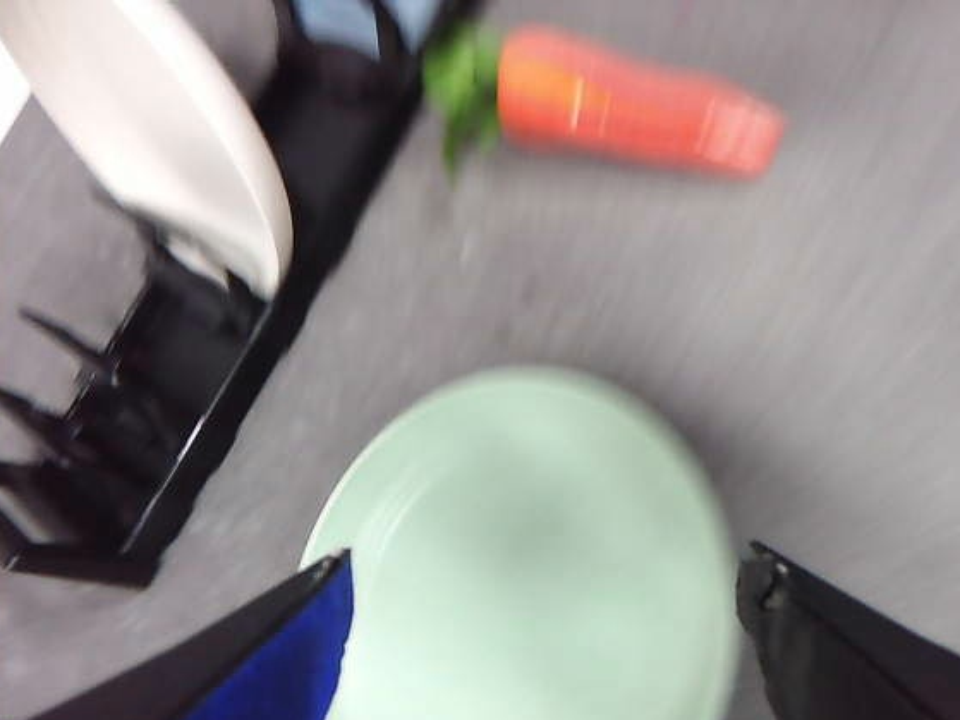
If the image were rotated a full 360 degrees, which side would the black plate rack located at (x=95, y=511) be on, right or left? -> left
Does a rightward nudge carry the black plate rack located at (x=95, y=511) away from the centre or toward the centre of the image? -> toward the centre
